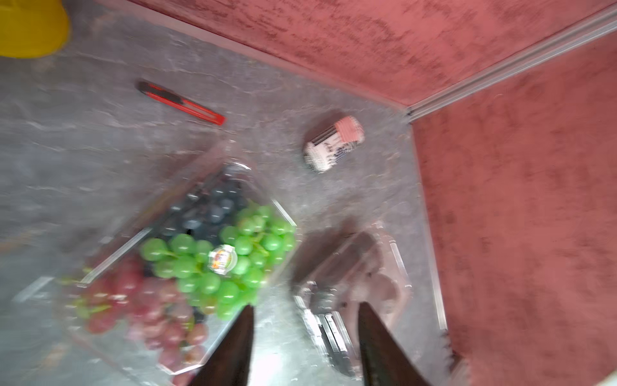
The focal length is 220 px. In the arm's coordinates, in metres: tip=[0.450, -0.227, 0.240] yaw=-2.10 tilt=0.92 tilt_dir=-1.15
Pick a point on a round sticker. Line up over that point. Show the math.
Round sticker: at (223, 258)
Spot straight below the gripper: (215, 277)
Offset right in the image ≈ 0.002 m
Offset up in the image ≈ 0.016 m
Image right, in the arm's axes = (cos(yaw), sin(yaw)) = (cos(-2.10), sin(-2.10)) = (-0.505, -0.863)
Image up, in the arm's axes = (-sin(yaw), cos(yaw)) = (0.863, -0.505)
Move = offset right · image right + offset up · image up = 0.002 · (-0.505, -0.863) + 0.016 · (0.863, -0.505) = (0.013, -0.010) m
Goal = tip + move = (0.450, -0.227) + (0.013, -0.010) = (0.463, -0.237) m
Distance to move = √(0.013² + (-0.010)²) = 0.016 m
Lined up before moving (within 0.02 m)? 0.016 < 0.02, so yes
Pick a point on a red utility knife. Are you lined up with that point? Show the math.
Red utility knife: at (180, 103)
Spot straight below the gripper: (215, 277)
Offset right in the image ≈ -0.042 m
Offset up in the image ≈ 0.195 m
Image right, in the arm's axes = (cos(yaw), sin(yaw)) = (cos(-2.10), sin(-2.10)) = (-0.505, -0.863)
Image up, in the arm's axes = (-sin(yaw), cos(yaw)) = (0.863, -0.505)
Move = offset right · image right + offset up · image up = -0.042 · (-0.505, -0.863) + 0.195 · (0.863, -0.505) = (0.189, -0.062) m
Goal = tip + move = (0.450, -0.227) + (0.189, -0.062) = (0.639, -0.289) m
Distance to move = √(0.189² + (-0.062)²) = 0.199 m
Lined up (within 0.02 m)? 0.199 ≥ 0.02, so no
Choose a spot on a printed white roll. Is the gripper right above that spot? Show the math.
Printed white roll: at (333, 143)
Spot straight below the gripper: (215, 277)
Offset right in the image ≈ 0.199 m
Offset up in the image ≈ 0.197 m
Image right, in the arm's axes = (cos(yaw), sin(yaw)) = (cos(-2.10), sin(-2.10)) = (-0.505, -0.863)
Image up, in the arm's axes = (-sin(yaw), cos(yaw)) = (0.863, -0.505)
Move = offset right · image right + offset up · image up = 0.199 · (-0.505, -0.863) + 0.197 · (0.863, -0.505) = (0.070, -0.271) m
Goal = tip + move = (0.450, -0.227) + (0.070, -0.271) = (0.520, -0.498) m
Distance to move = √(0.070² + (-0.271)²) = 0.280 m
Lined up (within 0.02 m)? 0.280 ≥ 0.02, so no
